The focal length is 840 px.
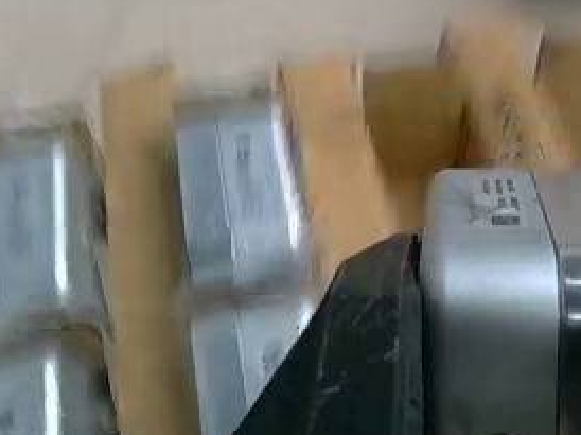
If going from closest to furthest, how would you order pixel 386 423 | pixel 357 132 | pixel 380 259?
pixel 386 423
pixel 380 259
pixel 357 132

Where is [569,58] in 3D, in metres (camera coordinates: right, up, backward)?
(0.068, 0.039, -0.197)

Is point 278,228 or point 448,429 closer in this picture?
point 448,429

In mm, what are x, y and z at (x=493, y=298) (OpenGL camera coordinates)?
(19, -8, -76)

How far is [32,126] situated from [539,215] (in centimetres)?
14.2

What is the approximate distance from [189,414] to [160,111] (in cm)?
7.6

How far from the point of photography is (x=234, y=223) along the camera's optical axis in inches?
6.92

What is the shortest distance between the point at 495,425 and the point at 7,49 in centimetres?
23.4

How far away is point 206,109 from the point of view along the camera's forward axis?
19.6cm

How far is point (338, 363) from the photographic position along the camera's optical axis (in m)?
0.070

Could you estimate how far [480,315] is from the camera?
7.6 cm

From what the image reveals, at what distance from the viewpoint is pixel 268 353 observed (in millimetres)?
159

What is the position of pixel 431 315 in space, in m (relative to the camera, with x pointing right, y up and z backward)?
(0.013, -0.009, -0.078)

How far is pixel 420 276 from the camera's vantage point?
0.268 feet

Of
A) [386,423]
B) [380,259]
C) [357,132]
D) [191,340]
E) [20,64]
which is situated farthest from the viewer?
[20,64]

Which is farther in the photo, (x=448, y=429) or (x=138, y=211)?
(x=138, y=211)

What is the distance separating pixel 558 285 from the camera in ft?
0.246

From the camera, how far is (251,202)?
0.584 ft

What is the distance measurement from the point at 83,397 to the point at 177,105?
0.070m

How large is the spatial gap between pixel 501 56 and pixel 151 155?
0.285ft

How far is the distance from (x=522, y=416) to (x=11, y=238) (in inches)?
5.14

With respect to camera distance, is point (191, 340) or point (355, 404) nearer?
point (355, 404)

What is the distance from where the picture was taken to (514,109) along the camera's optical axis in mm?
195
